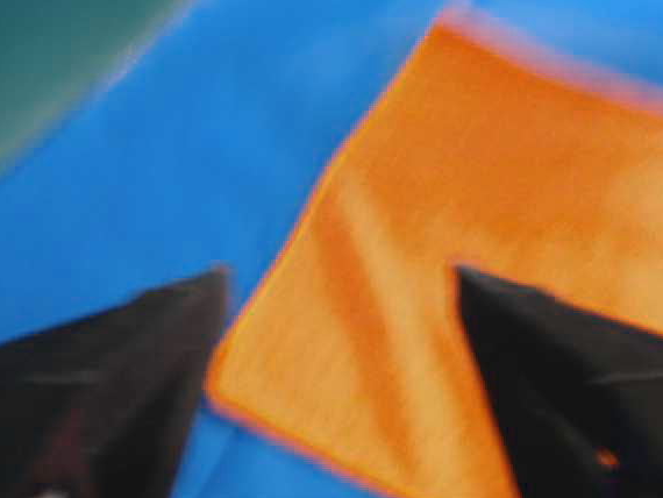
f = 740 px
Query: Distance of the surface at 422,279 from the lens, in centimeters? Just the number.
Result: 35.3
Query: Looking at this photo, what's the depth of the surface at 287,206, in centimeters? Just the number.
Result: 37.6
Query: How much larger is the depth of the surface at 442,19 than that of the surface at 415,178, in centimeters? Just the number.
Result: 8.7
Query: The towel at 483,213: more than 70 centimeters from the lens or not?
Result: No.
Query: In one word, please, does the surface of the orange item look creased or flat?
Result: Creased
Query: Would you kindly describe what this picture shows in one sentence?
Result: A slightly blurry close-up from a gripper's camera shows an orange cloth lying on a blue surface, with the two dark gripper fingers at the lower left and right and a patch of green in the top left corner.
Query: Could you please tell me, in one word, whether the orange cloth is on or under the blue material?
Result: On
